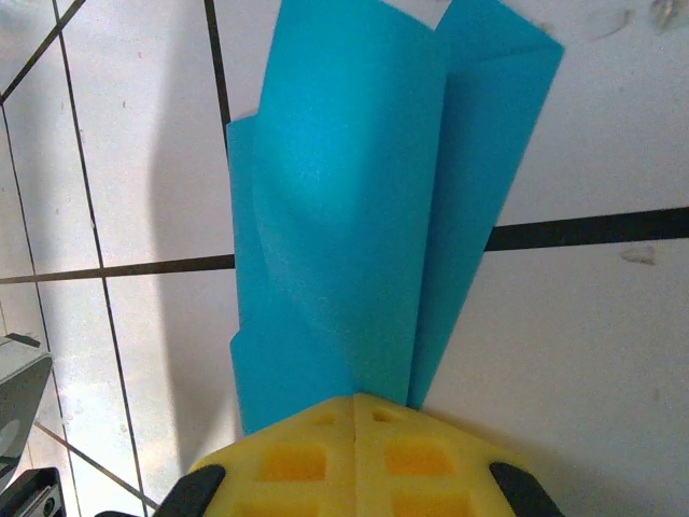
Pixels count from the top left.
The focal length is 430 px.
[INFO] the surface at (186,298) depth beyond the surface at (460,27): 6.8 cm.
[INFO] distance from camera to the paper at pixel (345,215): 6.9 cm.
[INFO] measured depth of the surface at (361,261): 7.2 cm.
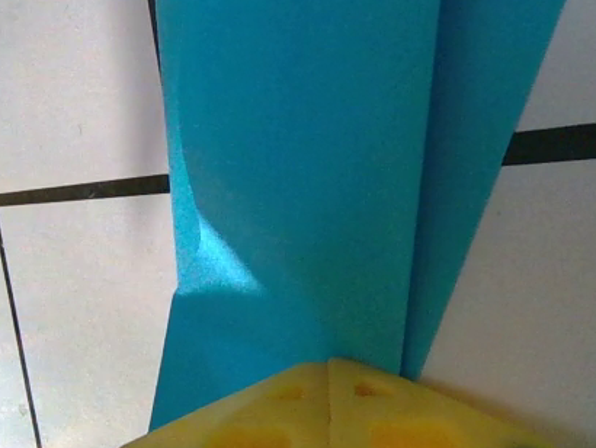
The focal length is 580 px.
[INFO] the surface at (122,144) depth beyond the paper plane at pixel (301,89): 4.2 cm.
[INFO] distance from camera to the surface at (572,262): 6.7 cm.
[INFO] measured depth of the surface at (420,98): 7.2 cm.
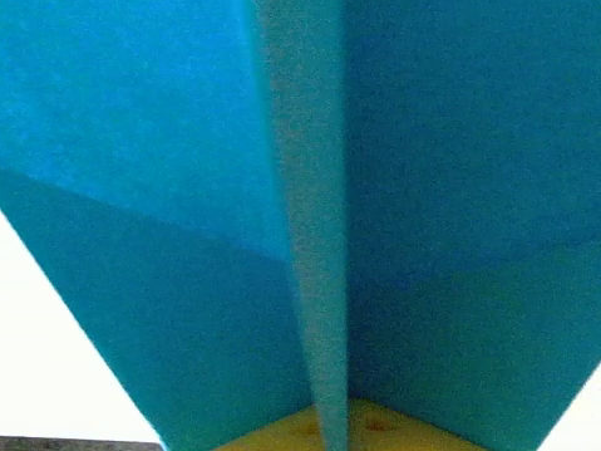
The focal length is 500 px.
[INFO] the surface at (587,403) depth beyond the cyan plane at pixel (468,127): 3.9 cm.
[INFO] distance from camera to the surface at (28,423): 10.4 cm.
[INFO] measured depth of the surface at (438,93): 5.0 cm.
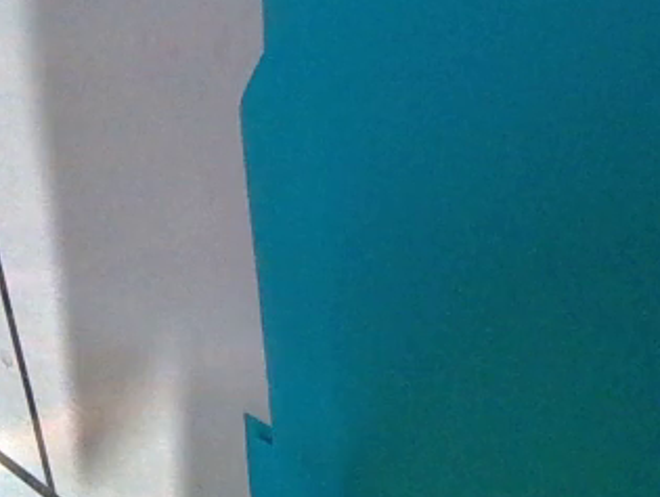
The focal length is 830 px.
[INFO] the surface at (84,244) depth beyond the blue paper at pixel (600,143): 7.1 cm.
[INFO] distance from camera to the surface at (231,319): 10.2 cm.
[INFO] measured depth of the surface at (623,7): 5.2 cm.
